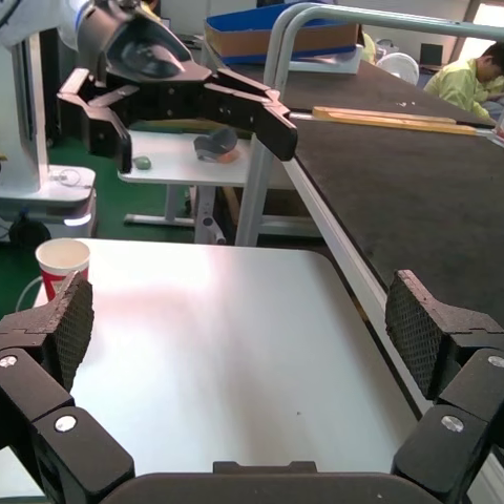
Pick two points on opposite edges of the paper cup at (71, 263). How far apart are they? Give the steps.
True span ≈ 7.9 cm
Endpoints: (41, 272), (89, 259)
Apparent span = sqrt((89 - 41)^2 + (272 - 259)^2) = 50 px
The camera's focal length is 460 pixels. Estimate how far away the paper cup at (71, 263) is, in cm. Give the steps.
Depth = focal length * true span / apparent span = 460 * 7.9 / 50 = 72.7 cm
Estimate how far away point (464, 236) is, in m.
0.672
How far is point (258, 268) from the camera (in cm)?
96.9
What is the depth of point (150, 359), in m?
0.729
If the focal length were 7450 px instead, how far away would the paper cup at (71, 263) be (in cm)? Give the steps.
Depth = focal length * true span / apparent span = 7450 * 7.9 / 50 = 1177.1 cm
